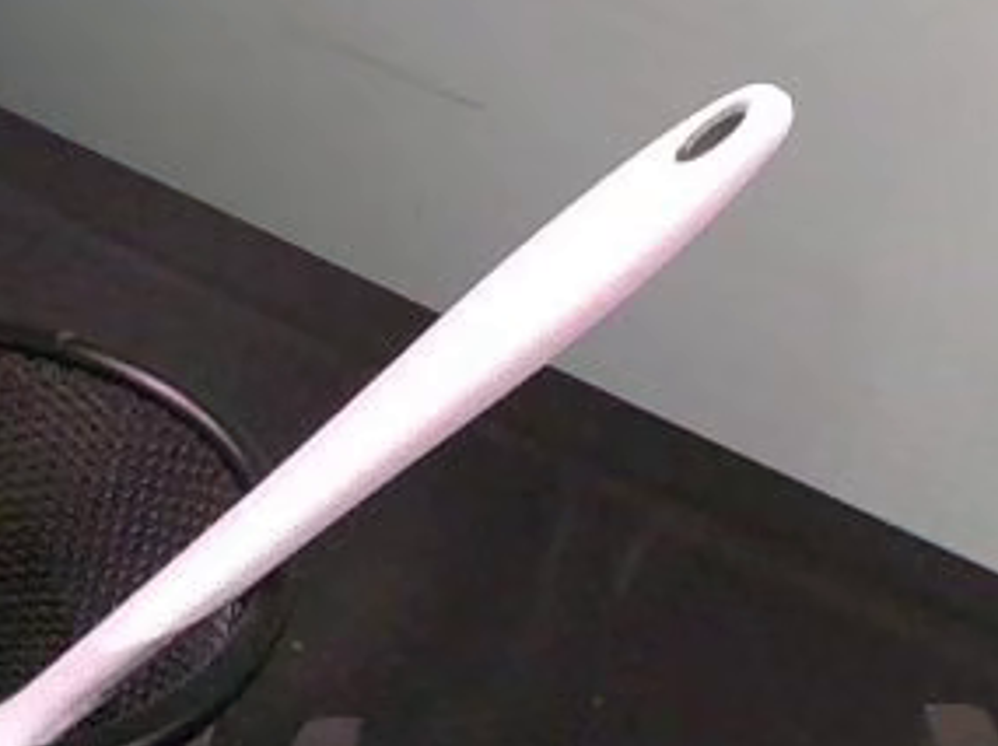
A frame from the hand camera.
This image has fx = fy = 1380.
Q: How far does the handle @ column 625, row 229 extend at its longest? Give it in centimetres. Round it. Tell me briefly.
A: Looks like 13 centimetres.
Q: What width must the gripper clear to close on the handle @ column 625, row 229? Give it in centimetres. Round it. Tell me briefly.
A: roughly 1 centimetre
